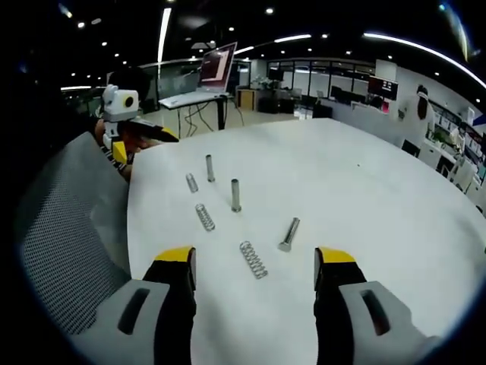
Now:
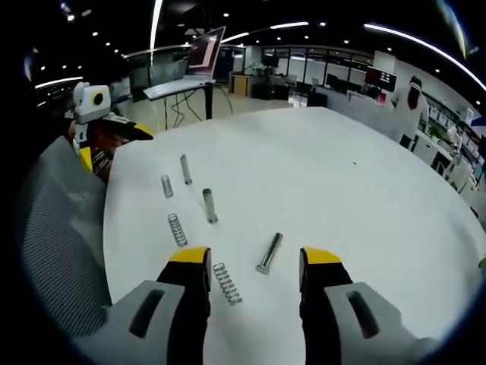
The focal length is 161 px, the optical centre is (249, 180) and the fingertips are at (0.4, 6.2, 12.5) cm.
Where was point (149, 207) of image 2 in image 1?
[176, 200]
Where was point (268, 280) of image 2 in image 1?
[289, 256]
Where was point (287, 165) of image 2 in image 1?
[298, 167]
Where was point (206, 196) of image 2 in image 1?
[234, 185]
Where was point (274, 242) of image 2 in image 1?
[293, 225]
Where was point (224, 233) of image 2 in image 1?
[247, 220]
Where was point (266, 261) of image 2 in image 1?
[288, 240]
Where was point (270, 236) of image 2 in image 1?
[289, 220]
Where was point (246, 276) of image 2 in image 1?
[270, 253]
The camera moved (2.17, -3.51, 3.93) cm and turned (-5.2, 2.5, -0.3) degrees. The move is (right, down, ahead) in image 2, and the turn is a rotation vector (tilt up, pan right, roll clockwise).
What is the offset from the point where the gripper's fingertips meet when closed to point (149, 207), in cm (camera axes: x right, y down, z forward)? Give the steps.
Same point in image 1: (176, 200)
Lens distortion: too large to triangulate
Estimated depth: about 24.1 cm
Right of the camera: about -17.5 cm
Down from the camera: about 4.8 cm
Offset = (right, down, depth) - fingertips = (-17.5, 4.8, 24.1) - (0.4, 6.2, 12.5) = (-17.9, -1.4, 11.6) cm
Is that point where the fingertips would close? no
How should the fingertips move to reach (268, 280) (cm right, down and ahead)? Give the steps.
Same point in image 1: (289, 256)
Lens distortion: too large to triangulate
Estimated depth: about 16.3 cm
Right of the camera: about 2.2 cm
Down from the camera: about 11.7 cm
Offset = (right, down, depth) - fingertips = (2.2, 11.7, 16.3) - (0.4, 6.2, 12.5) = (1.8, 5.5, 3.8) cm
Is that point where the fingertips would close? no
